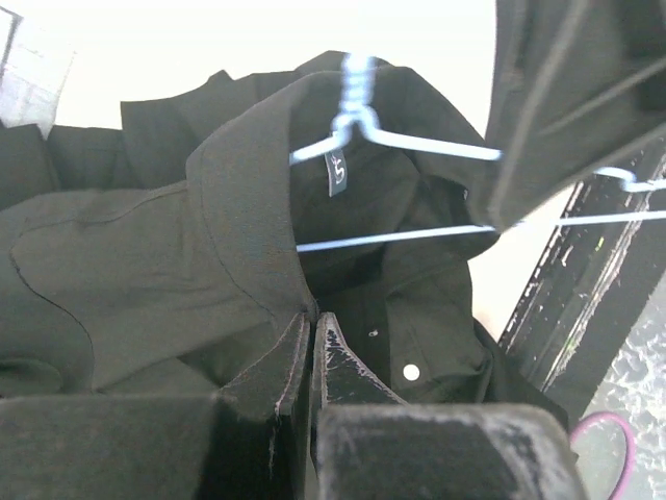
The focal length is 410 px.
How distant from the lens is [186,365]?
29.9cm

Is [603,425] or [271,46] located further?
[603,425]

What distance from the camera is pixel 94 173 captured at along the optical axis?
358 millimetres

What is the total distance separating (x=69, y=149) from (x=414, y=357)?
0.347 metres

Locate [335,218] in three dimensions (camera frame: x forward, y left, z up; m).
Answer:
(0.317, 0.002, 0.028)

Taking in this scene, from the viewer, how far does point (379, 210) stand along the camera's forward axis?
1.052 ft

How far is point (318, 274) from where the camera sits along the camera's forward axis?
1.051 ft

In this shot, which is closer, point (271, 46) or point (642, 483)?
point (271, 46)

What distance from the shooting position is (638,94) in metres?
0.149

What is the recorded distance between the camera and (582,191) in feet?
1.225

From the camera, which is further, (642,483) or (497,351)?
(642,483)

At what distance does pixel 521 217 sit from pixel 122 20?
36.8cm

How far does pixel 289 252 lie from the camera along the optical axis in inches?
6.12

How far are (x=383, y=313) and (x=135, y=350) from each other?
0.570 feet

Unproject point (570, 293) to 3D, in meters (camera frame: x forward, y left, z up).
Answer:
(0.387, -0.224, -0.038)

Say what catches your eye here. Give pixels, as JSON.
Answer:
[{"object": "hanger", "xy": [396, 140]}, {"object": "collar", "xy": [245, 224]}]

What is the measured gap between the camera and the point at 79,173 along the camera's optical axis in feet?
1.168

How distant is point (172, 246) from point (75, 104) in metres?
0.206
